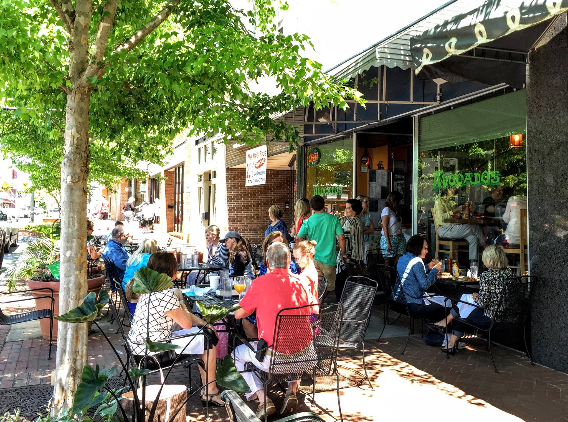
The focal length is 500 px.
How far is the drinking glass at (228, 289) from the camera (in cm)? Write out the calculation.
Edges: (228, 276), (226, 299)
Physical span: about 22.8 cm
Span in the image = sqrt((228 - 226)^2 + (299 - 276)^2) = 23 px
Depth = focal length * physical span / span in the image = 500 * 22.8 / 23 = 495.7 cm
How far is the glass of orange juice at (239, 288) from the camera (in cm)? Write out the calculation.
Edges: (240, 276), (240, 299)
Physical span: about 23.4 cm
Span in the image = 299 - 276 = 23 px
Depth = focal length * physical span / span in the image = 500 * 23.4 / 23 = 508.7 cm
